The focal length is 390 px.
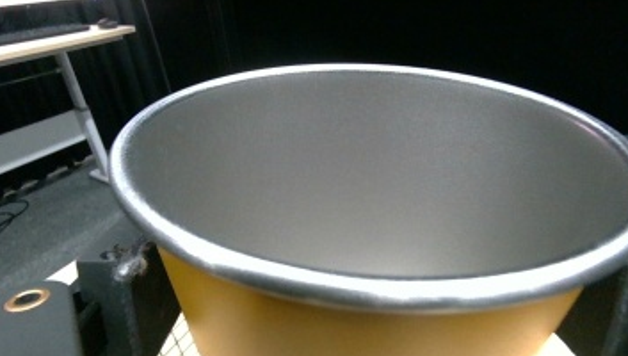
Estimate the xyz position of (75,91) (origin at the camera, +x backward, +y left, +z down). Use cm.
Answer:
(-171.9, 106.4, -38.6)

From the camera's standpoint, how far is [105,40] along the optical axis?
147.7 centimetres

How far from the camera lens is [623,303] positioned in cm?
6.5

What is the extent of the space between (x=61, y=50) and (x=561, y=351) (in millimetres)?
1607

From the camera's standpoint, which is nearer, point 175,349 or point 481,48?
point 175,349

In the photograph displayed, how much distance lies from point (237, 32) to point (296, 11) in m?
0.304

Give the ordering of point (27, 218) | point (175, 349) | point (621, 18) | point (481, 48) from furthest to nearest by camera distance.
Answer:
point (27, 218)
point (481, 48)
point (621, 18)
point (175, 349)

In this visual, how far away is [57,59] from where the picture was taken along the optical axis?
1644mm

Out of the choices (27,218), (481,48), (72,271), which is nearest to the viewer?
(72,271)

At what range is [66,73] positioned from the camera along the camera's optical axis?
1.673 m

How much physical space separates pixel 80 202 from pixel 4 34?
2.563 feet

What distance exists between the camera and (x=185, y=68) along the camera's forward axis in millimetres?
1582

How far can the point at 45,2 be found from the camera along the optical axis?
1.587m

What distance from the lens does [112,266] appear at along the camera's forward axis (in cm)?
6.5

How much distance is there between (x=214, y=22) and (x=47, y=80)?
0.907 m

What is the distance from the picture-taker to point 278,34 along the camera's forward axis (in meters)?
1.452

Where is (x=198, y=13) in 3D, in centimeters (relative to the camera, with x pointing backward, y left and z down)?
(-146.9, 44.1, -62.8)

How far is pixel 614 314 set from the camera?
67 mm

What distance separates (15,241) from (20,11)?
0.956 meters

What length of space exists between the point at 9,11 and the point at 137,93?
2.680ft

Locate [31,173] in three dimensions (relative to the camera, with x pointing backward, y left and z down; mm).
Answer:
(-2072, 1521, -24)

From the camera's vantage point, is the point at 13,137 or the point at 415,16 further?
the point at 13,137

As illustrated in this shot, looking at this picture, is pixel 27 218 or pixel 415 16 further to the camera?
pixel 27 218
